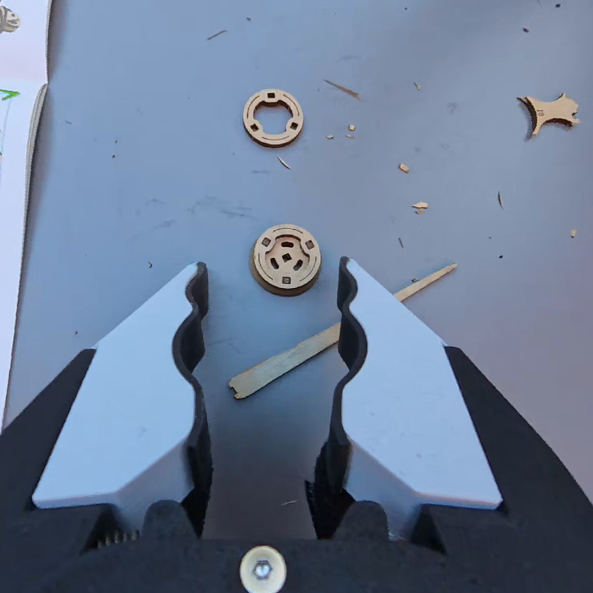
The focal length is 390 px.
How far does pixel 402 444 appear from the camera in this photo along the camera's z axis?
2.80 inches

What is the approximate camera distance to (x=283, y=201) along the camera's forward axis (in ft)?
0.539

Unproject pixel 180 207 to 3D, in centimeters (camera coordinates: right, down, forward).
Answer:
(-4.8, -3.7, 15.8)

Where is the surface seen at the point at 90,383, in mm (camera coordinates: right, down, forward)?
(-44, 19, 81)

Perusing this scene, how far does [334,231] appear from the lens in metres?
0.165

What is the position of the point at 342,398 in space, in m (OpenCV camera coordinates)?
(0.009, 0.021, 0.080)

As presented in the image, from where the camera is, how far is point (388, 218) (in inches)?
6.66

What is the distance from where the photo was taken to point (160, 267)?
0.500ft

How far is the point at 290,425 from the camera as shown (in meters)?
0.148

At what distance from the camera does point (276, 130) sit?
6.72 inches

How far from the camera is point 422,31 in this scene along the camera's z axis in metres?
0.189

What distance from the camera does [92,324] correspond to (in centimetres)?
14.5

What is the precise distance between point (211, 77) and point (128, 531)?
173 millimetres

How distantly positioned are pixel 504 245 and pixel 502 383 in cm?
5.8
